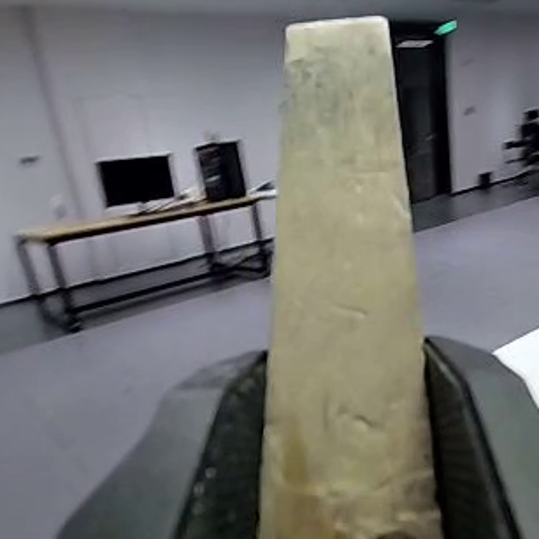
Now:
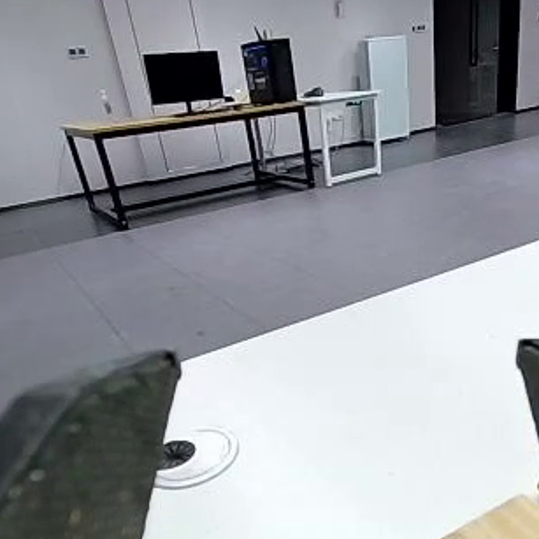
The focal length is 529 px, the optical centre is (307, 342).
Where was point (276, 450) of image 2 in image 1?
out of view
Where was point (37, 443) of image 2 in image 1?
on the gripper
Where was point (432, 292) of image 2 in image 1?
hidden
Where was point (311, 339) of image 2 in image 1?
hidden
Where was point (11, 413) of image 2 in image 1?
on the gripper
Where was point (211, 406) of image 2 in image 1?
out of view
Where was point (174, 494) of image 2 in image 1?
out of view
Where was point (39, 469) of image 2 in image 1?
on the gripper
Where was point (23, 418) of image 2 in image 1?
on the gripper
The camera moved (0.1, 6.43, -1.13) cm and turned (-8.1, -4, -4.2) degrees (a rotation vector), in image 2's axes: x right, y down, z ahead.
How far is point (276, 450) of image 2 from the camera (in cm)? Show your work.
In image 1: out of view, so can't triangulate
Depth ≈ 35.9 cm
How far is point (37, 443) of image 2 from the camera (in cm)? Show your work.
In image 1: it moves with the camera, so can't triangulate
Depth ≈ 6.2 cm
